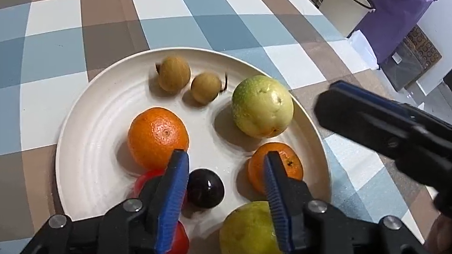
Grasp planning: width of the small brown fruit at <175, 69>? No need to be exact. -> 3 cm
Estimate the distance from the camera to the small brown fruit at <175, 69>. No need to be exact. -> 25 cm
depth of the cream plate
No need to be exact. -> 19 cm
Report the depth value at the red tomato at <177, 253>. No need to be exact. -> 15 cm
